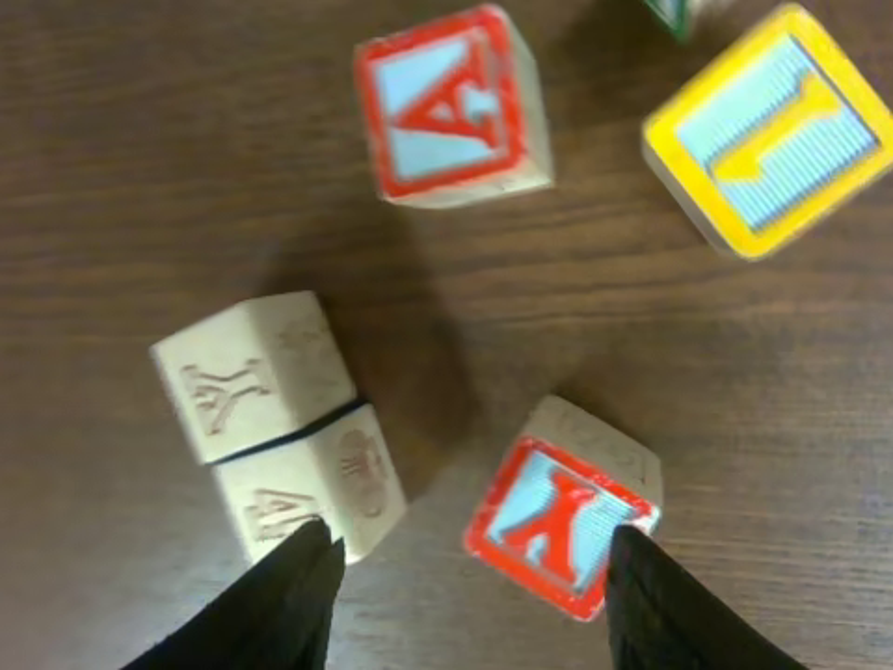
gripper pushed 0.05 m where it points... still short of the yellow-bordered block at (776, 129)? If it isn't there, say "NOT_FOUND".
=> No
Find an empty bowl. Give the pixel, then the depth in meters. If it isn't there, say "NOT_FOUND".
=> NOT_FOUND
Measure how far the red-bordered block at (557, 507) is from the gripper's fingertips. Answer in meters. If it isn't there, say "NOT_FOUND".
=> 0.029
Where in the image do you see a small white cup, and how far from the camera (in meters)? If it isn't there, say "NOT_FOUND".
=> NOT_FOUND
